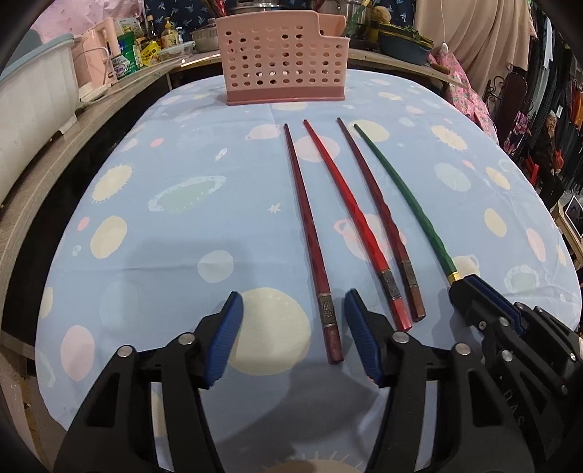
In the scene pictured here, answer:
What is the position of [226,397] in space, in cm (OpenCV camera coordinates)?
(-3.4, 8.5, 9.1)

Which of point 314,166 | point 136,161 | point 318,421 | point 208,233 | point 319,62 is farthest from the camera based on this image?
point 319,62

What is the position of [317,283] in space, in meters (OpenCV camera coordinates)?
(0.015, 0.028, 0.128)

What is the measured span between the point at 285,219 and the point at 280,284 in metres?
0.049

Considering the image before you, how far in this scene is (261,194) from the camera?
0.174 m

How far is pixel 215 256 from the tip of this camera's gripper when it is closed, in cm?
5.6

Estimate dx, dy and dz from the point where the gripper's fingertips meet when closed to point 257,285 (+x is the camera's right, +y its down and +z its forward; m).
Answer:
(-0.020, -0.005, 0.000)

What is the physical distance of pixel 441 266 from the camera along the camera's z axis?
0.437ft

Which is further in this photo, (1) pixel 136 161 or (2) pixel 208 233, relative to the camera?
(1) pixel 136 161

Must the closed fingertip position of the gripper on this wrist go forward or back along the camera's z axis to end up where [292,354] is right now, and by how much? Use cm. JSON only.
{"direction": "back", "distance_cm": 2.4}

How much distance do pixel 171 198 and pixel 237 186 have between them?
0.202 feet

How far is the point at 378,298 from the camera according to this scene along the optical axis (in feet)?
0.405

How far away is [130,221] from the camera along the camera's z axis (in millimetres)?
162

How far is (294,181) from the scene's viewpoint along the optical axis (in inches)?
7.15

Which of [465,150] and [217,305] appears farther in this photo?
[465,150]

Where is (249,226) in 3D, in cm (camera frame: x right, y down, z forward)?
(-3.0, -0.6, 15.6)

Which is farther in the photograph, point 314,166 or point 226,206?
point 314,166

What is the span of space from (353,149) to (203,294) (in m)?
0.187

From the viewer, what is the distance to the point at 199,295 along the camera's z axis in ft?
0.414

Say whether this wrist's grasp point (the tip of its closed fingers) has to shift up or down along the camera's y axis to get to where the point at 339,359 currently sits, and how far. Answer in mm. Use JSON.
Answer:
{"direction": "down", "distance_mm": 29}

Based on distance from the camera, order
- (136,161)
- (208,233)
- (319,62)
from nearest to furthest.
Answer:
(208,233), (136,161), (319,62)

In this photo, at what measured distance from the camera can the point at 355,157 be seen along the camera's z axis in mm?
202

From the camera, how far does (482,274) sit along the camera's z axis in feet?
0.415

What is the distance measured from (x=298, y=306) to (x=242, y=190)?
0.342 feet

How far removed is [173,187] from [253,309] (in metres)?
0.138

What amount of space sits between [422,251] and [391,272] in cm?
3.5

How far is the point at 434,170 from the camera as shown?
0.195m
